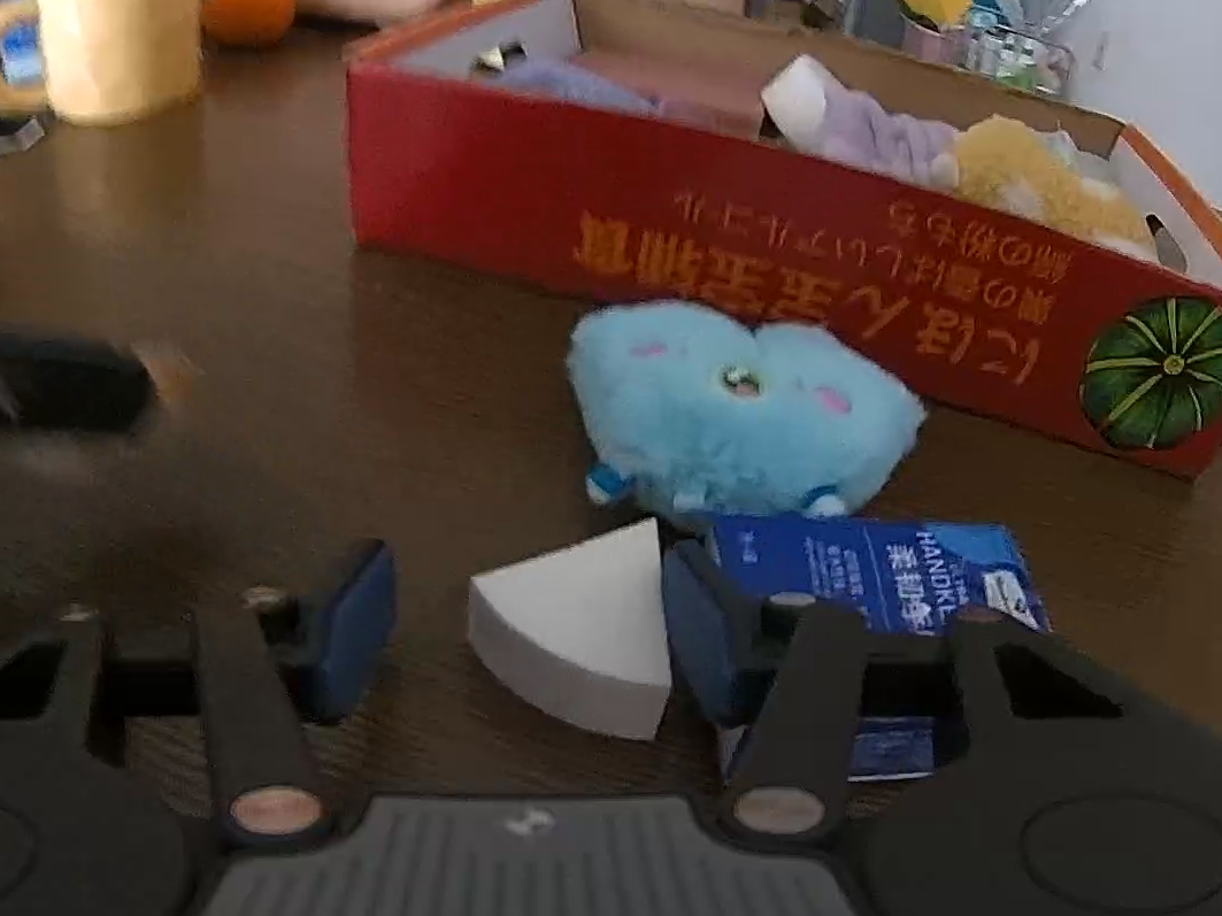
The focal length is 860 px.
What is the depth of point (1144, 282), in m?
0.208
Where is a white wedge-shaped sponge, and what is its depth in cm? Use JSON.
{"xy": [577, 639], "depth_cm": 15.1}
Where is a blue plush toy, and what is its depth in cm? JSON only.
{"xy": [731, 420], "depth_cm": 18.6}
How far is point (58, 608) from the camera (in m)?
0.165
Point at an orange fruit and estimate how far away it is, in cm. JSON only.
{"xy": [246, 7], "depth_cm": 52.4}
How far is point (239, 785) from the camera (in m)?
0.063
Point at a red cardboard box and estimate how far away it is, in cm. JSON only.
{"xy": [770, 277], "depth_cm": 25.9}
